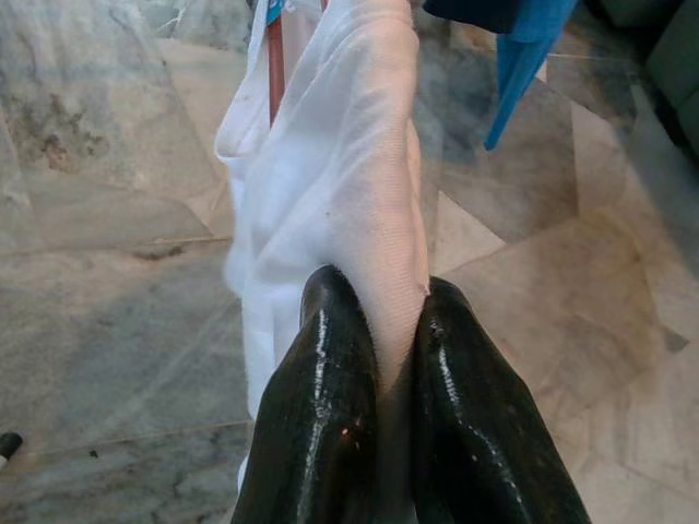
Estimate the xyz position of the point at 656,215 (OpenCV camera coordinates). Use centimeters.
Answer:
(66.7, -9.7, 96.2)

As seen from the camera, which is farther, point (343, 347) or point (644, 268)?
point (644, 268)

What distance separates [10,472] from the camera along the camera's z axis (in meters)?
0.609

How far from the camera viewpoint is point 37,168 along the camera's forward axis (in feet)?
2.594

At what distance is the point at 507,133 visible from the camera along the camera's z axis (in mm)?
986

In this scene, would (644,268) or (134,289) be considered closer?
(134,289)

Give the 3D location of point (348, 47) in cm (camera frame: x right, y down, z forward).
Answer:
(-0.1, -5.0, 10.4)

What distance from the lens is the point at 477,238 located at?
87.1cm

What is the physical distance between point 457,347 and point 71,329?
0.783 meters

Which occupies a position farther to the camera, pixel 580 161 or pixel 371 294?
pixel 580 161

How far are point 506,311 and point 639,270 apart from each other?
12.67 inches

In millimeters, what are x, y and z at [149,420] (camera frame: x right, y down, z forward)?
(-306, 242, 659)

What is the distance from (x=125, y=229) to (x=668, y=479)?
1.045 meters

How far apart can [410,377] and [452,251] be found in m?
0.804

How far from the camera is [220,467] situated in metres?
0.650

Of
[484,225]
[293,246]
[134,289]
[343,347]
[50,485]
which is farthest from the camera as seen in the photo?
[484,225]

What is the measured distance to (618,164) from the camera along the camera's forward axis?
1002 mm

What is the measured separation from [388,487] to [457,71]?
1111 mm

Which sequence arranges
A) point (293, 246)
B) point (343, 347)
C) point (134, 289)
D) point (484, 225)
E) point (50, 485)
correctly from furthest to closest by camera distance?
point (484, 225)
point (134, 289)
point (50, 485)
point (293, 246)
point (343, 347)

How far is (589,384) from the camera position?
2.624 ft

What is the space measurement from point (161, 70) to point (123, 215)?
347 millimetres

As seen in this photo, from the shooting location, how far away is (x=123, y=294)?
2.375 ft

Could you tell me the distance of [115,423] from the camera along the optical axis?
65.1 cm
